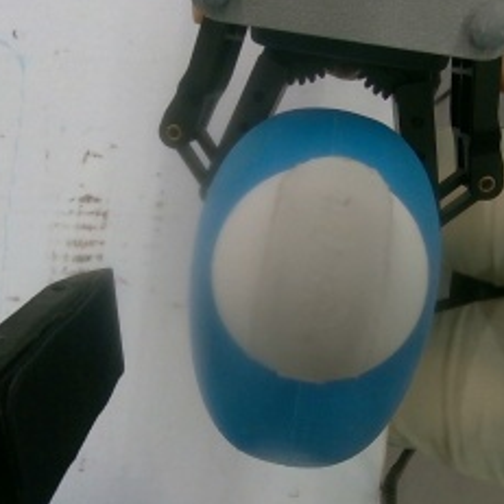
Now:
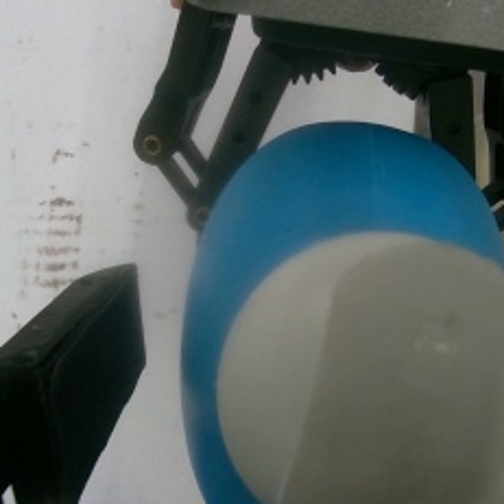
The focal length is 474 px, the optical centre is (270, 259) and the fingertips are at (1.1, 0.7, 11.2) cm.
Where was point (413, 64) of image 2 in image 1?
[375, 66]
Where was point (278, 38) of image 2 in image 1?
[279, 45]
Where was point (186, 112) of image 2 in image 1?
[202, 107]
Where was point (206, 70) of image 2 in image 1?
[219, 74]
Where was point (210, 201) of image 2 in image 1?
[215, 170]
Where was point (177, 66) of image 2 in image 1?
[197, 67]
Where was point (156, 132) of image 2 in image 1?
[177, 121]
